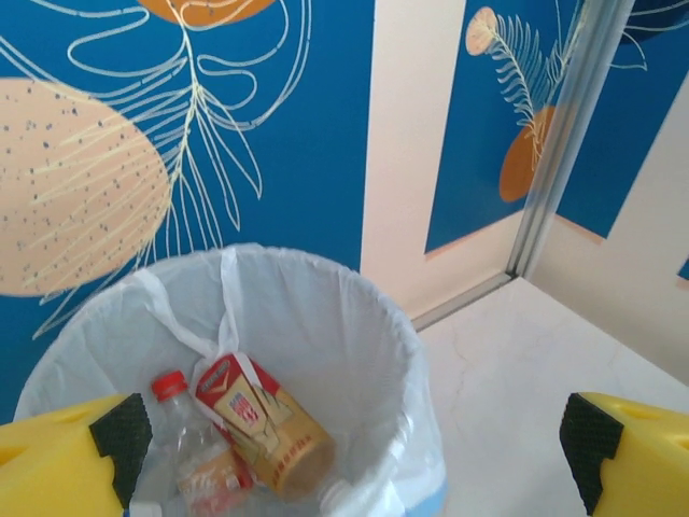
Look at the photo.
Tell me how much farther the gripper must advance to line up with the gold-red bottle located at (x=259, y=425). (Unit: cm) That'd be 19.6cm.
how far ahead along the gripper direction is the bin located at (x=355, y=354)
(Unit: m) I'd say 0.238m.
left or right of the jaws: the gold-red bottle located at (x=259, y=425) Easy: left.
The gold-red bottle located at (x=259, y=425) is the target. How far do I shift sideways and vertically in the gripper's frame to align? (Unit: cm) It's 7.7cm left and 21.6cm down in the gripper's frame.
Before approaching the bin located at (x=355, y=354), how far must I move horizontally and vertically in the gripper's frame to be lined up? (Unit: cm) Aligning the claw with the bin located at (x=355, y=354) in the gripper's own frame takes 0.6cm right and 17.2cm down.
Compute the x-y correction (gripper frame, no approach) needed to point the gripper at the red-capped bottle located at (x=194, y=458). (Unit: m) Shift 0.141m left and 0.259m down.
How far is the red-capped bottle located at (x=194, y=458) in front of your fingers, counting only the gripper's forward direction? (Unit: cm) Around 19.7cm forward.
